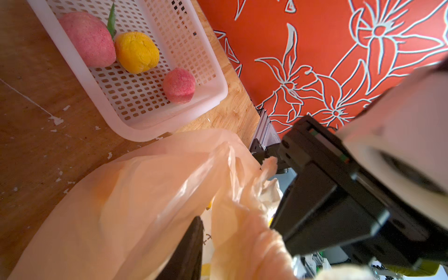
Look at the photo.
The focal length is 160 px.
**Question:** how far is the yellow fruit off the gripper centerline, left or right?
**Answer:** left by 15.0 cm

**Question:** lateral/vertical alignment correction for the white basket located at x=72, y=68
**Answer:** left by 15.6 cm; up by 7.3 cm

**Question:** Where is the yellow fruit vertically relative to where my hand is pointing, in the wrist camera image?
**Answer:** up by 8.6 cm

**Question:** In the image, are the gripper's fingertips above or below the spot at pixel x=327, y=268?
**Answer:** above

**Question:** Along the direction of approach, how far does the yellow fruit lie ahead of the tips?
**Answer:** 23.1 cm

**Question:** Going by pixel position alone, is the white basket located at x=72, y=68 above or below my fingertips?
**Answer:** above

